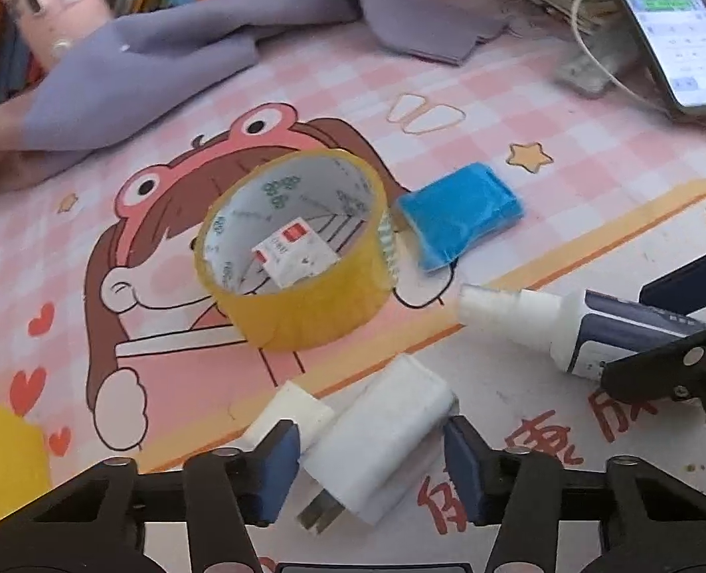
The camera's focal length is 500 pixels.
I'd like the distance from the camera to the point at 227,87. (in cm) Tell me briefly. About 36.8cm.
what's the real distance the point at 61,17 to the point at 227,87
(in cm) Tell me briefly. My estimate is 17.8cm.
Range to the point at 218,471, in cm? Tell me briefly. Looks like 9.1cm.
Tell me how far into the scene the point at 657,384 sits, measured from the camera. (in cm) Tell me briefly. I'd say 13.4cm.
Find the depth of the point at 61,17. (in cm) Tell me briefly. Depth: 33.3cm.
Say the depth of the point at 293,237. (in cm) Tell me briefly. 23.8cm or so.
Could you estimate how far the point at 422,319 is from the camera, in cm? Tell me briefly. It's about 21.5cm away.
